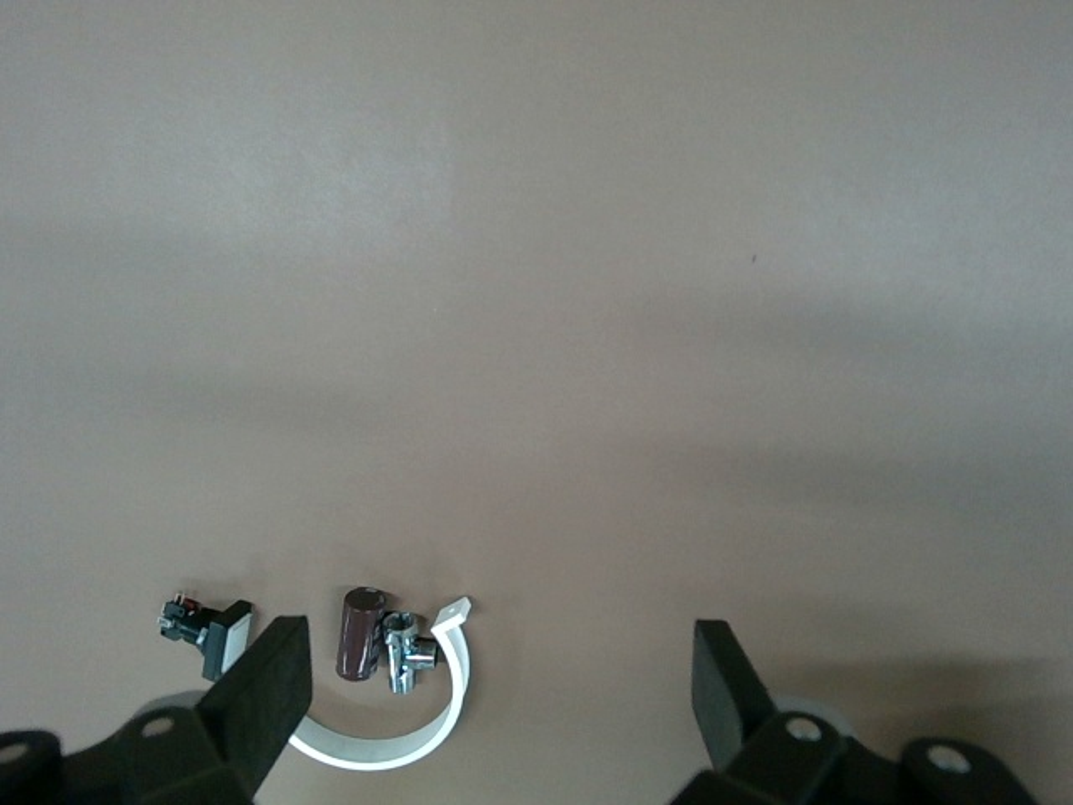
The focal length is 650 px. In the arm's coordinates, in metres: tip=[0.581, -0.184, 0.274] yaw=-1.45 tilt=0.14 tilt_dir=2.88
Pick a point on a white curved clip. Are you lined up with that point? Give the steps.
White curved clip: at (341, 750)
Where the gripper would land: (547, 413)
Gap right in the image ≈ -0.164 m
Gap up in the image ≈ -0.265 m
Image right, in the arm's axes = (cos(yaw), sin(yaw)) = (cos(-1.45), sin(-1.45)) = (0.121, -0.993)
Image up, in the arm's axes = (-sin(yaw), cos(yaw)) = (0.993, 0.121)
Move = gap right × image right + gap up × image up = -0.164 × (0.121, -0.993) + (-0.265) × (0.993, 0.121) = (-0.283, 0.131) m
Target = tip + move = (0.581, -0.184) + (-0.283, 0.131) = (0.298, -0.053) m
Length of the move = √((-0.283)² + 0.131²) = 0.312 m
Lined up (within 0.02 m)? 0.312 ≥ 0.02, so no
